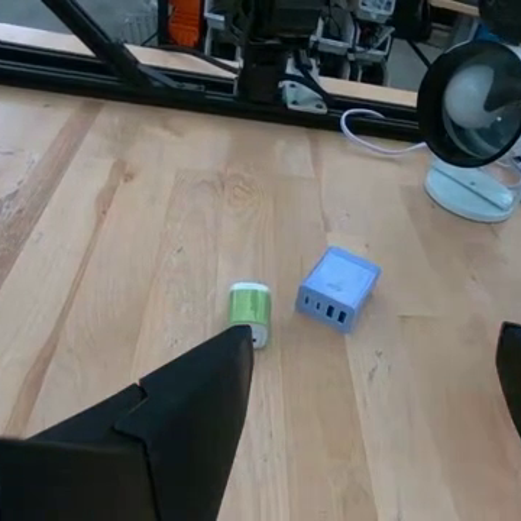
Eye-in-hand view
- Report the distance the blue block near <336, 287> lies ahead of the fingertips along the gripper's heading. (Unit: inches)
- Approximately 8.2 in.
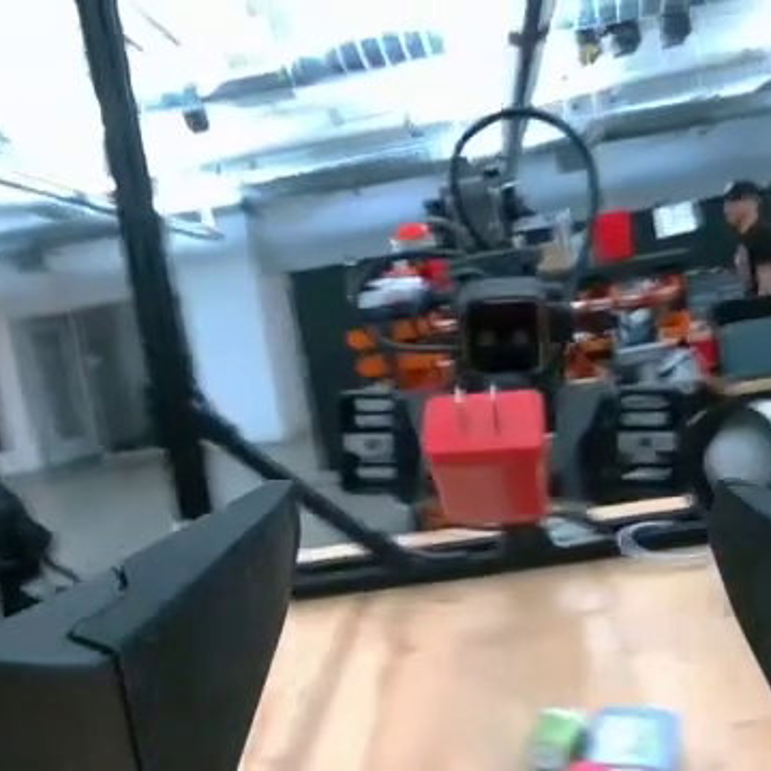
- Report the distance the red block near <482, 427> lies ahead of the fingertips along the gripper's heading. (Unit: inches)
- Approximately 5.4 in.
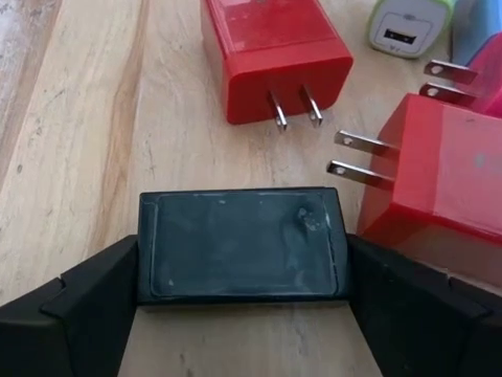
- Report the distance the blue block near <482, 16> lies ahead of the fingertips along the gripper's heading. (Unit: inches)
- Approximately 1.9 in.
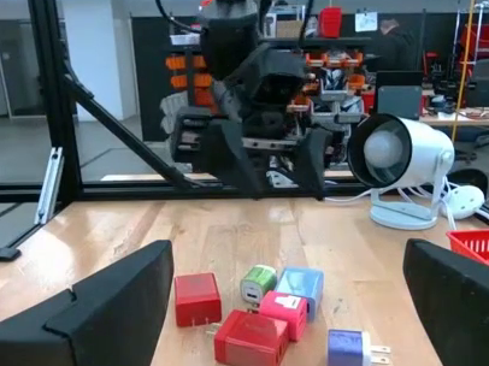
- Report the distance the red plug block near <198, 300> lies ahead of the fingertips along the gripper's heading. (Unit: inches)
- Approximately 8.7 in.
